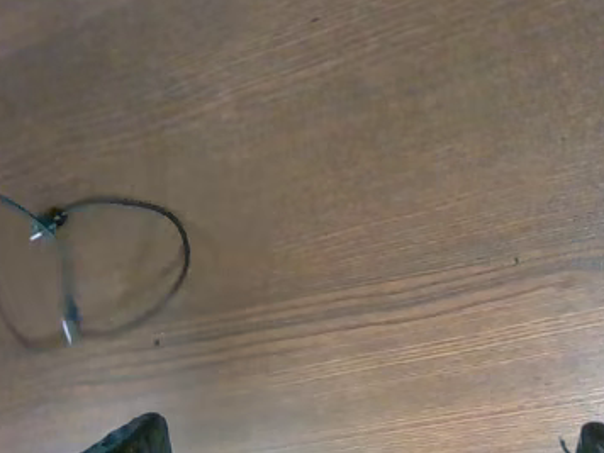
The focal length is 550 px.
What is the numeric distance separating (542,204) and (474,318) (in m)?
0.085

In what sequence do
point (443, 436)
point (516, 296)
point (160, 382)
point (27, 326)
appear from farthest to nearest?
point (27, 326) → point (160, 382) → point (443, 436) → point (516, 296)

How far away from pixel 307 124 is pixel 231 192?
0.074 m

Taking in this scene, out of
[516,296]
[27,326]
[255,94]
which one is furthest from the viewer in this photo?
[27,326]

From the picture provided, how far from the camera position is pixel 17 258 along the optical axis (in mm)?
475

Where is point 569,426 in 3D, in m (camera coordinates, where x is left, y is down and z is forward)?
(-0.170, 0.128, 0.328)

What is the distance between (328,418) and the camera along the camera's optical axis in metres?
0.386

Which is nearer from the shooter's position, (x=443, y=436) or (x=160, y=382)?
(x=443, y=436)

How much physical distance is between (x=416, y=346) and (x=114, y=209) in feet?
0.816

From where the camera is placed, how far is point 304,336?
1.277ft

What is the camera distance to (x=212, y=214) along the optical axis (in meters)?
0.410

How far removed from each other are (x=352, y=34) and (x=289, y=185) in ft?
0.358

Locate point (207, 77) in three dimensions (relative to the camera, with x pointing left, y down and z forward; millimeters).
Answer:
(65, -105, 406)

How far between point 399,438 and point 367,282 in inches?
4.34

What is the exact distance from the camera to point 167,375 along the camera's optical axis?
431 mm

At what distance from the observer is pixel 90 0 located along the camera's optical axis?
0.437 meters

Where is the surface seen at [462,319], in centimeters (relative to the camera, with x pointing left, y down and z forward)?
(-10.5, 6.1, 34.9)

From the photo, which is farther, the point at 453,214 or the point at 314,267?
the point at 314,267

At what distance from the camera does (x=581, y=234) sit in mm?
320

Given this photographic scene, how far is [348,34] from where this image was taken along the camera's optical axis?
0.367m

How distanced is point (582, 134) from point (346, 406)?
0.780ft

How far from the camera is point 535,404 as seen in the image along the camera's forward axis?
334 millimetres

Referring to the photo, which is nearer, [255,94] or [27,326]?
[255,94]
